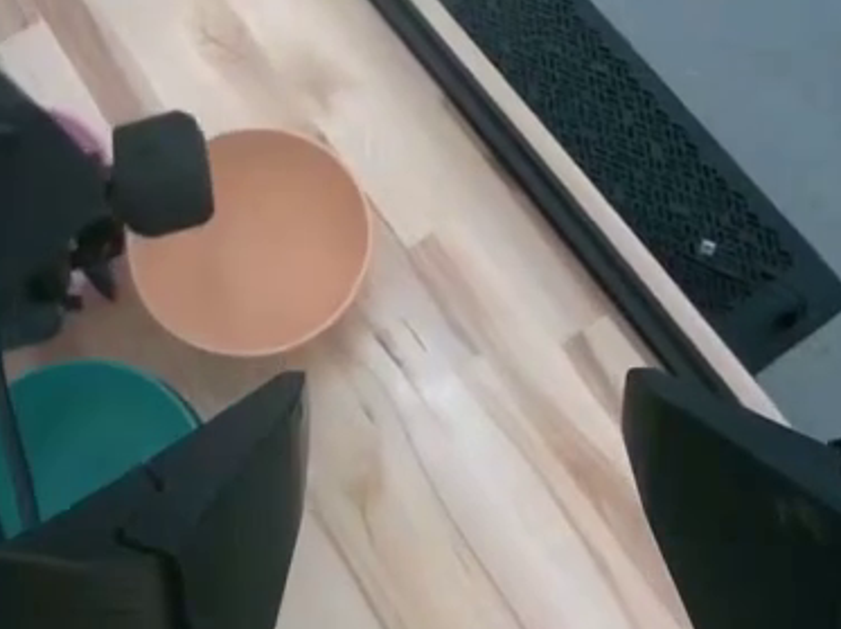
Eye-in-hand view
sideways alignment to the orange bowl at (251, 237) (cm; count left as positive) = 11.5
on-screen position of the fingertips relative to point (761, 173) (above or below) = below
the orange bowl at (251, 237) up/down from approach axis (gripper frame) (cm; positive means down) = 10.5
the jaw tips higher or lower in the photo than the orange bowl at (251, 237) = lower
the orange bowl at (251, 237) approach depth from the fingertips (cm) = 39.8
